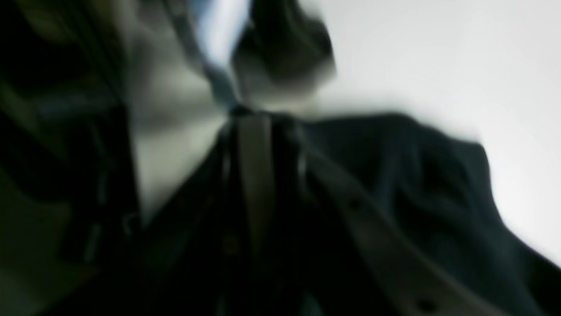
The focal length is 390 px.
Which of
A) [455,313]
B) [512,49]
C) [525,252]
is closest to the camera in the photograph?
[455,313]

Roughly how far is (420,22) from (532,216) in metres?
0.144

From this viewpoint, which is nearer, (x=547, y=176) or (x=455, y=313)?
(x=455, y=313)

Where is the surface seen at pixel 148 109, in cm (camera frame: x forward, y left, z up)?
(22.6, 7.7, 2.8)

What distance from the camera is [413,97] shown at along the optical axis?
246 millimetres

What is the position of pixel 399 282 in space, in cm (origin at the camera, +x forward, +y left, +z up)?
(6.0, -1.9, -1.9)

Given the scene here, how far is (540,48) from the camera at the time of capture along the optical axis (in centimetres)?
27.4

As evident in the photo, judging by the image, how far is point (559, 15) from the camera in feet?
0.950

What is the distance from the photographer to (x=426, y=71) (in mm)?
255

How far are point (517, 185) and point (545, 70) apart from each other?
9.5 centimetres

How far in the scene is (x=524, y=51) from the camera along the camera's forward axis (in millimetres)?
271

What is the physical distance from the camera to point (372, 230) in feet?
0.241

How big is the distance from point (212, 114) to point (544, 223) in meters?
0.196

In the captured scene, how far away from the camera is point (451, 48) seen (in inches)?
10.47

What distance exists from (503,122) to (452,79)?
0.040 meters

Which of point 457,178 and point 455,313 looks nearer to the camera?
point 455,313

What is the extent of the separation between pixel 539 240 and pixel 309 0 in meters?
0.202

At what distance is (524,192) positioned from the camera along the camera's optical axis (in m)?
0.224

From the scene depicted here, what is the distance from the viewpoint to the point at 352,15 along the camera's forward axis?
10.61 inches

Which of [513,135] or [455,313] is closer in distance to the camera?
[455,313]

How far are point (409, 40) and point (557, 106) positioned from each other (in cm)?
10.2

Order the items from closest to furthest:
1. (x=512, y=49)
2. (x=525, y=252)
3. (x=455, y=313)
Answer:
(x=455, y=313)
(x=525, y=252)
(x=512, y=49)

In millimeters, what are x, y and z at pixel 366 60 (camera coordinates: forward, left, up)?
(254, -55, 63)
